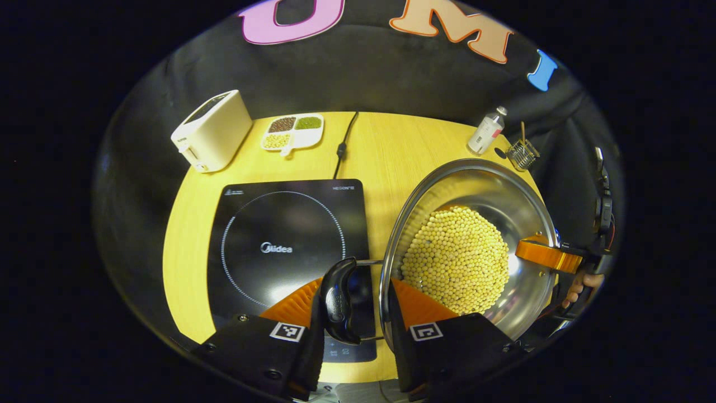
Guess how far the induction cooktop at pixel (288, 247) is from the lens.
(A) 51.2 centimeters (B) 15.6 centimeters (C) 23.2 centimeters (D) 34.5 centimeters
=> C
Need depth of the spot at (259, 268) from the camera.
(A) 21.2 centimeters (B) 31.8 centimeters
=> A
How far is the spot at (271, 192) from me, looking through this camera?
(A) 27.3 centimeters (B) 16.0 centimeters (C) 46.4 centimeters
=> A
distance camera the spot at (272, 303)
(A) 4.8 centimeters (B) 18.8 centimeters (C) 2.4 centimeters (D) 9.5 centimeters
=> B
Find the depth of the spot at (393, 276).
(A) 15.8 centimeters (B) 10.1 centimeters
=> A
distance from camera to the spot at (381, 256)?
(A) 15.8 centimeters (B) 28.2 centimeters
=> B
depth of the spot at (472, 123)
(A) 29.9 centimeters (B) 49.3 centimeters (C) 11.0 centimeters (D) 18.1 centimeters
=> B
